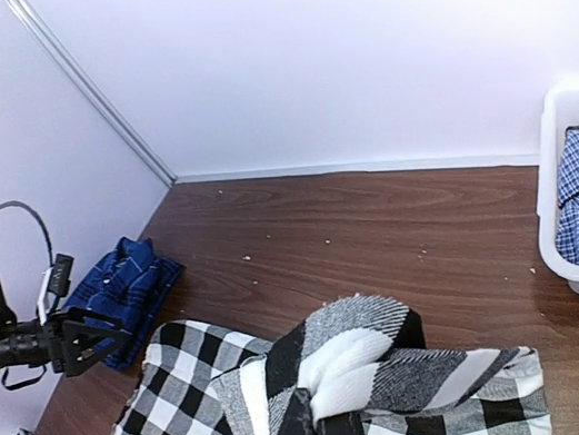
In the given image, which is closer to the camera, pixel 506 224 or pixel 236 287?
pixel 506 224

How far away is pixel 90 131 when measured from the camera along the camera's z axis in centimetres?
77.9

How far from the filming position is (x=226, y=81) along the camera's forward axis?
1.972ft

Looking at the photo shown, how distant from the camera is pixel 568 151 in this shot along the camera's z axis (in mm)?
282

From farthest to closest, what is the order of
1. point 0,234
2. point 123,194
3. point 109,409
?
point 123,194 > point 0,234 > point 109,409

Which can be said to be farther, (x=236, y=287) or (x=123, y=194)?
(x=123, y=194)

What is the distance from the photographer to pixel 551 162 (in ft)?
0.989

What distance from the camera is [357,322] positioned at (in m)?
0.090

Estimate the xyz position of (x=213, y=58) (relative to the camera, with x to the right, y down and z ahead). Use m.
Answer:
(-0.125, -0.257, 0.568)

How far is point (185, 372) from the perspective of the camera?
48.8cm

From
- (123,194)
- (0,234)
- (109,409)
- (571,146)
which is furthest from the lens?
(123,194)

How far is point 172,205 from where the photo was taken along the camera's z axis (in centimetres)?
82.9

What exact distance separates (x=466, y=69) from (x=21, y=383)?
2.988ft

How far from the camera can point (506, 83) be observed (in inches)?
15.44

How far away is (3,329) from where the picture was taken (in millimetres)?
370

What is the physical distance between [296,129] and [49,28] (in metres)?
0.612

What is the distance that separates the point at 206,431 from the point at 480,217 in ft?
1.432

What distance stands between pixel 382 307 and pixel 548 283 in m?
0.352

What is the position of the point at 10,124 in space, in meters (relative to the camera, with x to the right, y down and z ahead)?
(-0.581, -0.186, 0.618)

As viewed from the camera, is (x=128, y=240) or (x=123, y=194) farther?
(x=123, y=194)

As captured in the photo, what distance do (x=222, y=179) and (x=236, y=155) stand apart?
64 millimetres

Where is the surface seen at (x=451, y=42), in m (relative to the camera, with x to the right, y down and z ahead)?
(0.192, -0.208, 0.387)

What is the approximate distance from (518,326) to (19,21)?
3.343ft
